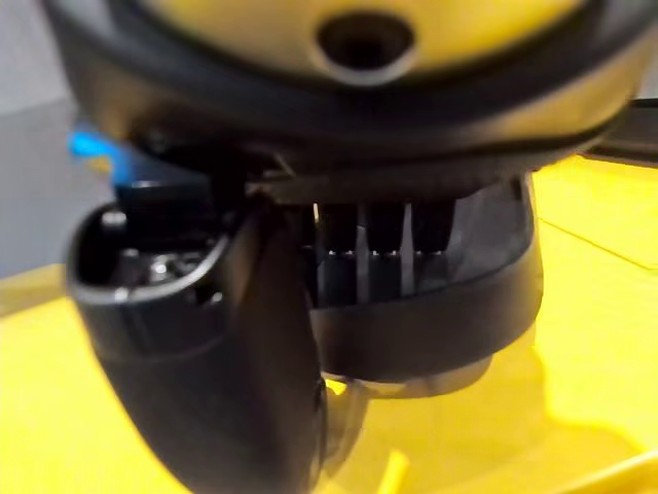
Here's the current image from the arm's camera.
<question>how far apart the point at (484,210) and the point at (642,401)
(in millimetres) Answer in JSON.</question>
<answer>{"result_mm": 73}</answer>
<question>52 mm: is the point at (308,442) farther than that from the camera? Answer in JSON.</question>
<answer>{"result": true}</answer>
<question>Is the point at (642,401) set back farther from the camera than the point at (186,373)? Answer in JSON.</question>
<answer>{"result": true}</answer>
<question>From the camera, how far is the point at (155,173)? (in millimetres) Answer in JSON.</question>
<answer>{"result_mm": 52}</answer>
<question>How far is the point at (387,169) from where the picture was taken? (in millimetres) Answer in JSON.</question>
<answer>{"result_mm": 61}</answer>
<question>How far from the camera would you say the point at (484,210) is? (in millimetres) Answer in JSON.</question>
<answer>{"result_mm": 99}</answer>
